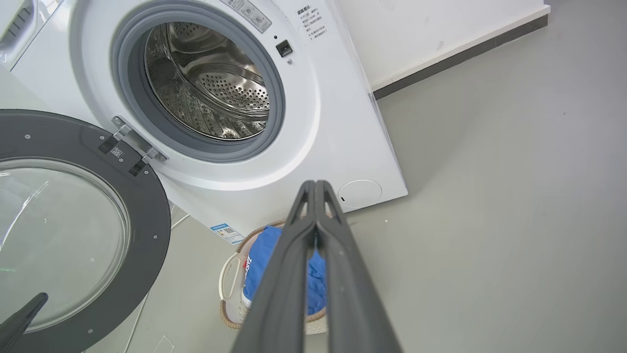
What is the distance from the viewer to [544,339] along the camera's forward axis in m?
0.37

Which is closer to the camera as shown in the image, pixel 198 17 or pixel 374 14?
pixel 198 17

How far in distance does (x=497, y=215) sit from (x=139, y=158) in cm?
82.5

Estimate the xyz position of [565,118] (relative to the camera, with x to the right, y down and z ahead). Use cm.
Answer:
(65.5, -14.3, 59.0)

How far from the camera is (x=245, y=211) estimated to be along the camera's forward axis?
0.71m

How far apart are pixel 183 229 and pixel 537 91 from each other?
4.853 ft

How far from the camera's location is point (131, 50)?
43.5 centimetres

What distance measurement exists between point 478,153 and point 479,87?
1.056ft

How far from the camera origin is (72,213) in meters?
0.45

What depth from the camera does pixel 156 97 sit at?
0.57m

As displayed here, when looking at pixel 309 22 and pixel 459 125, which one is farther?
pixel 459 125

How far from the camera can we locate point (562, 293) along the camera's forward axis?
1.278 ft

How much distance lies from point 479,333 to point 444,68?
94.5 cm

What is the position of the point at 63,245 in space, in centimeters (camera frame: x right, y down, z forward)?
(-46.7, 13.6, 43.8)

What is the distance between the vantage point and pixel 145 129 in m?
0.55

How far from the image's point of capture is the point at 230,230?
787 mm

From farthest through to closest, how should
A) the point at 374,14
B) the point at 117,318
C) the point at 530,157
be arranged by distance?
the point at 374,14
the point at 530,157
the point at 117,318

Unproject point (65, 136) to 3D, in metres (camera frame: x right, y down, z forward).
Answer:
(-0.475, -0.072, 0.452)

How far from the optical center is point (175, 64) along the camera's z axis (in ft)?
2.56

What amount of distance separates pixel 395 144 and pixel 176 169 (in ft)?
2.24

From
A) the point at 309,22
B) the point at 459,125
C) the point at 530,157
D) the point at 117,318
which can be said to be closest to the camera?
the point at 309,22

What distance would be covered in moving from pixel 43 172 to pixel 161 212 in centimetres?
22.5

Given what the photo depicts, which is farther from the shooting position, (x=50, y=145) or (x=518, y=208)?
(x=518, y=208)
